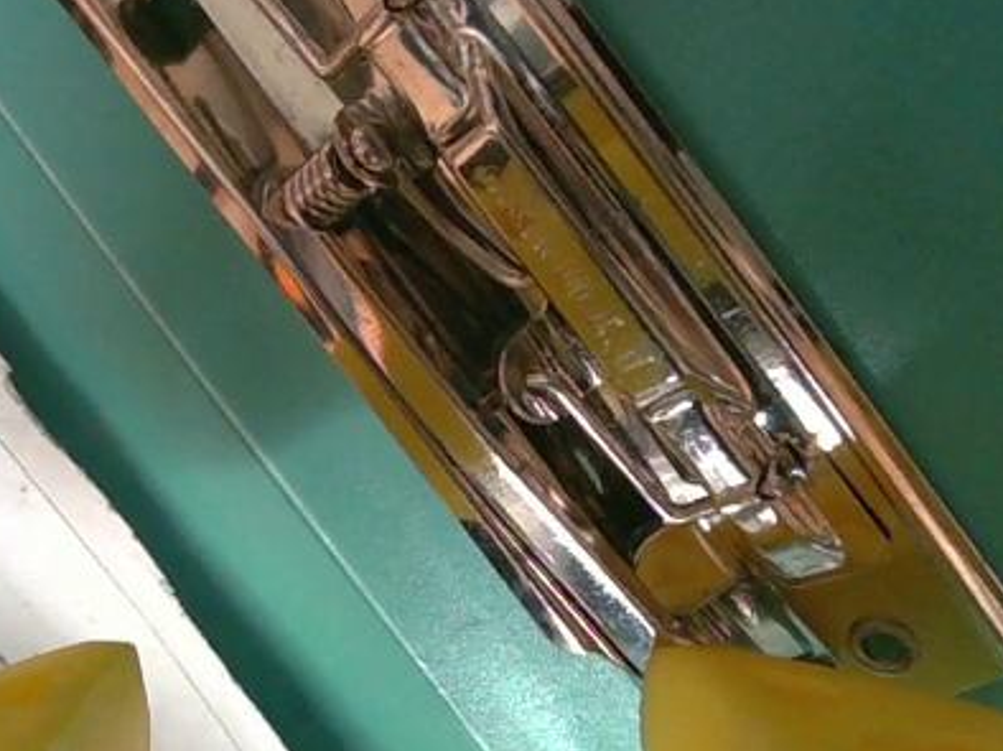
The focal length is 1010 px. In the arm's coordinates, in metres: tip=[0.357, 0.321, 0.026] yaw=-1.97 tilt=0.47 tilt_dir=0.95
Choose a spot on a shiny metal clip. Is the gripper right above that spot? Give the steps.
Shiny metal clip: pixel (512, 235)
Where the gripper would land: (466, 603)
Gap right in the picture ≈ 0.006 m
Gap up in the picture ≈ 0.043 m
Picture right, in the arm's axes = (cos(yaw), sin(yaw)) = (cos(-1.97), sin(-1.97)) = (-0.389, -0.921)
Picture up, in the arm's axes = (-sin(yaw), cos(yaw)) = (0.921, -0.389)
Move = gap right × picture right + gap up × picture up = 0.006 × (-0.389, -0.921) + 0.043 × (0.921, -0.389) = (0.037, -0.022) m
Goal = tip + move = (0.357, 0.321) + (0.037, -0.022) = (0.394, 0.299) m
Length of the move = √(0.037² + (-0.022)²) = 0.043 m
Lined up (within 0.02 m)? 0.043 ≥ 0.02, so no
